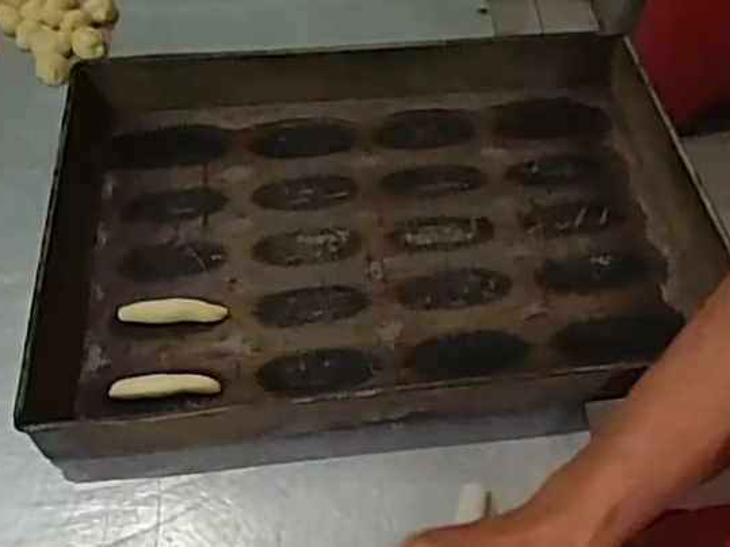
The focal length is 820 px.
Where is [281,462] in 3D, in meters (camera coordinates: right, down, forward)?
(-0.059, 0.132, 0.571)

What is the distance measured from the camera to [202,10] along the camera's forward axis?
33.46 inches

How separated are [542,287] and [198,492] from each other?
31.0 centimetres

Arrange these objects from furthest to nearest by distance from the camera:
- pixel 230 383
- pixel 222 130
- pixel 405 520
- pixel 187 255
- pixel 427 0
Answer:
pixel 427 0 > pixel 222 130 > pixel 187 255 > pixel 230 383 > pixel 405 520

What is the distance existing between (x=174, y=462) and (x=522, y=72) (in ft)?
1.57

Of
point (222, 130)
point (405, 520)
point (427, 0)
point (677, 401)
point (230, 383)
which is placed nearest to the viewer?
point (677, 401)

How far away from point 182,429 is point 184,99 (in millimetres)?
316

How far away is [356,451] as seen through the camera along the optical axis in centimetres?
57.5

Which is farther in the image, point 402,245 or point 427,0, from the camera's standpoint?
point 427,0

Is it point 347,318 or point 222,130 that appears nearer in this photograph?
point 347,318

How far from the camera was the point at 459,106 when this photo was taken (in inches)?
31.05

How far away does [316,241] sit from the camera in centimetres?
69.0

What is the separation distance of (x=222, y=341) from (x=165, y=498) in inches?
5.05

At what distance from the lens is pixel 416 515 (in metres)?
0.55

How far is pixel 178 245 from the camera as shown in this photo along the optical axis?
68.2 cm

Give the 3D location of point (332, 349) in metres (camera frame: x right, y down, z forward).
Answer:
(-0.025, 0.059, 0.624)

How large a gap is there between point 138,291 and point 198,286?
0.153ft

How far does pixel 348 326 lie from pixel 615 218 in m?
0.26

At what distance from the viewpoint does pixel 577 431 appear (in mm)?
592

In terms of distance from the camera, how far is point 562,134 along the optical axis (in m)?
0.78

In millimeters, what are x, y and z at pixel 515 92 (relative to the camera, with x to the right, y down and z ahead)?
(146, -176, 794)

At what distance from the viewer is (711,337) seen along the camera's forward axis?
0.44 m

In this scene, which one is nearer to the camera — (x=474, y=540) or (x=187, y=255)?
(x=474, y=540)
